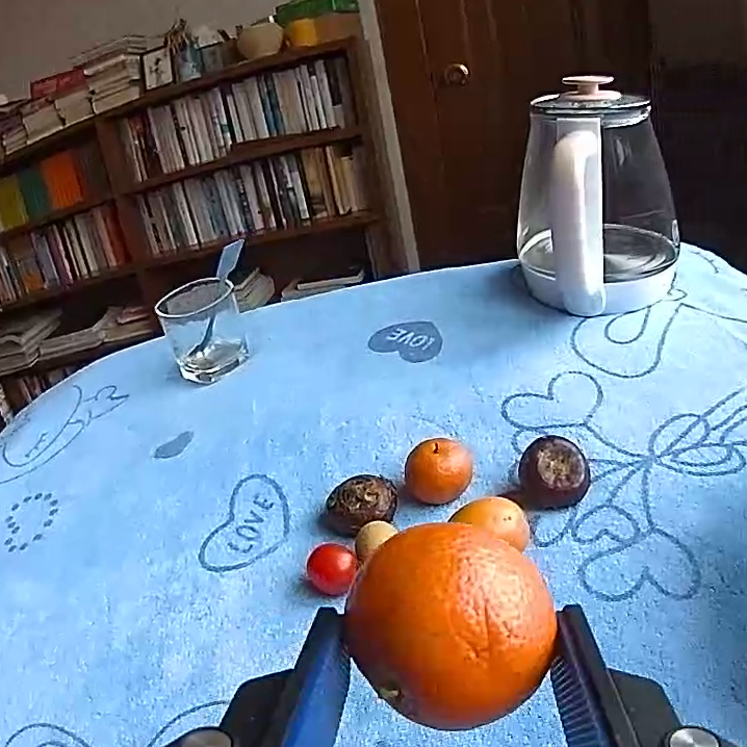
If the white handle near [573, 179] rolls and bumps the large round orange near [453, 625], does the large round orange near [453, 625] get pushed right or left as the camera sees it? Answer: Left
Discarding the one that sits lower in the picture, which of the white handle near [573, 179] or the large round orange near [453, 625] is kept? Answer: The white handle
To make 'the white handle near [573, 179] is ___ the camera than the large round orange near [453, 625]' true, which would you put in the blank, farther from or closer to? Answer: Farther from
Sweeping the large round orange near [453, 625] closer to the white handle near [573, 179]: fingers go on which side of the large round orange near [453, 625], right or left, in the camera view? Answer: Left
